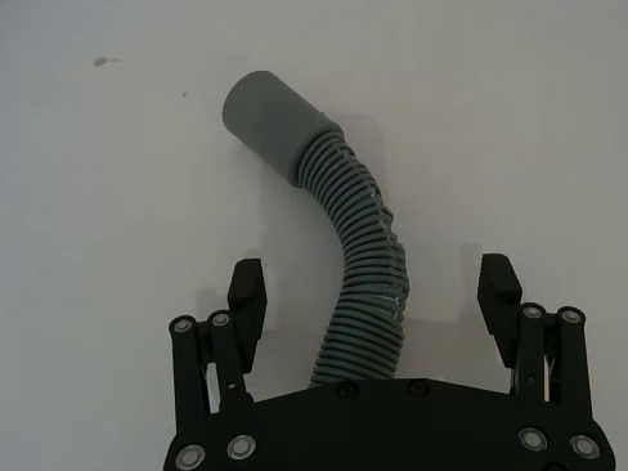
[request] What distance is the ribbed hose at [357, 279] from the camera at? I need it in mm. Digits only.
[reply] 166
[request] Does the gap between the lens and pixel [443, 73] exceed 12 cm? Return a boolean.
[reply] True
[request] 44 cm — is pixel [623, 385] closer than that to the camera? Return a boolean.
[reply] True
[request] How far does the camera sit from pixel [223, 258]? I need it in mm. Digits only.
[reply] 200
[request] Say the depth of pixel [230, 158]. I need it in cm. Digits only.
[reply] 21.6
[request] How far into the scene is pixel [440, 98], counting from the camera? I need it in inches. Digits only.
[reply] 8.8
